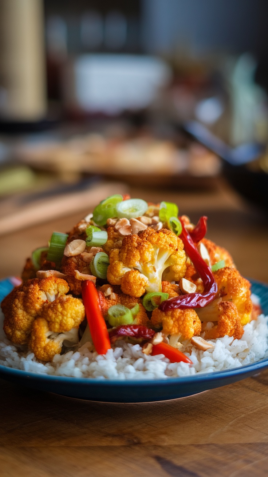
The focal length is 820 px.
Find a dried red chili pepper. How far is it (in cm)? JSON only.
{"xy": [203, 275], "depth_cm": 57.7}
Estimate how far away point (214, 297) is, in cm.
57.8
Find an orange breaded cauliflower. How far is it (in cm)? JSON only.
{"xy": [147, 261], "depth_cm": 56.6}
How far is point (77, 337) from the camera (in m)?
0.556
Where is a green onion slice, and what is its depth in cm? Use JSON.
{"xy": [131, 208], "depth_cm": 60.4}
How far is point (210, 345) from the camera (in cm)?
54.6
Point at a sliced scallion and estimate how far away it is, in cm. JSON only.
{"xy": [56, 247], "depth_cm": 59.5}
